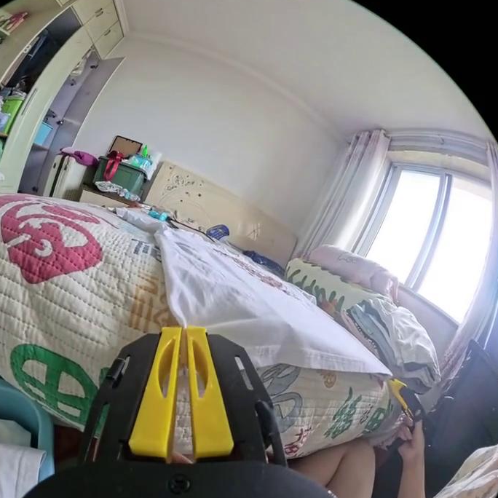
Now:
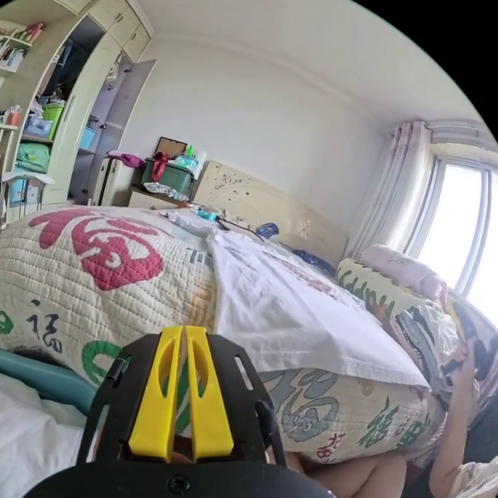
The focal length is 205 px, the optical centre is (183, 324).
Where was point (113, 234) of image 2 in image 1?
[47, 220]
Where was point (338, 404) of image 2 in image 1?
[301, 399]
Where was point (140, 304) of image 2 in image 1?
[74, 299]
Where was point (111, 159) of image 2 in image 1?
[64, 155]
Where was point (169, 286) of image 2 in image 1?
[108, 278]
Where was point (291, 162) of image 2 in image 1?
[245, 166]
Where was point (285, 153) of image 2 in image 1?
[239, 156]
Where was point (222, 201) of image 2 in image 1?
[174, 202]
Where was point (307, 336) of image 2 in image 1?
[265, 328]
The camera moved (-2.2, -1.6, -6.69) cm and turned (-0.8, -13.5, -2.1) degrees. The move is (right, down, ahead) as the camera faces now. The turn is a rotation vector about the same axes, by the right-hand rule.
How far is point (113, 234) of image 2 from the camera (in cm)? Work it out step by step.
Match in image 1: (47, 220)
Lens distortion: too large to triangulate
Depth ≈ 50.5 cm
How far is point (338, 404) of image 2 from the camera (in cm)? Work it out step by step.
Match in image 1: (301, 399)
Lens distortion: too large to triangulate
Depth ≈ 51.0 cm
